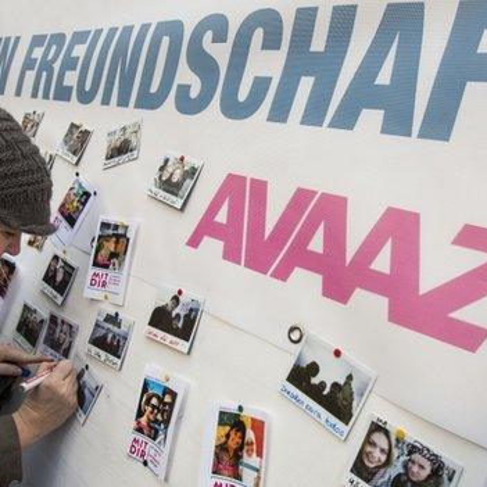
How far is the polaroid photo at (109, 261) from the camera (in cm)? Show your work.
Edges: (117, 219), (102, 301)
True size ≈ 16.9 cm
Apparent size = √((117 - 102)² + (301 - 219)²) = 83 px
Focal length ≈ 520 px
Depth = focal length · true size / apparent size = 520 · 16.9 / 83 = 105.9 cm
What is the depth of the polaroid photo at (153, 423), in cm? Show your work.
Edges: (170, 373), (147, 469)
True size ≈ 16.9 cm
Apparent size = √((170 - 147)² + (469 - 373)²) = 99 px
Depth = focal length · true size / apparent size = 520 · 16.9 / 99 = 88.8 cm
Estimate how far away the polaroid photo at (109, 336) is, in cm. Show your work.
Edges: (118, 311), (101, 362)
True size ≈ 10.4 cm
Apparent size = √((118 - 101)² + (362 - 311)²) = 54 px
Depth = focal length · true size / apparent size = 520 · 10.4 / 54 = 100.1 cm
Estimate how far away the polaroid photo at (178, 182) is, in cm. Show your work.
Edges: (186, 156), (164, 204)
True size ≈ 10.0 cm
Apparent size = √((186 - 164)² + (204 - 156)²) = 53 px
Depth = focal length · true size / apparent size = 520 · 10.0 / 53 = 98.1 cm
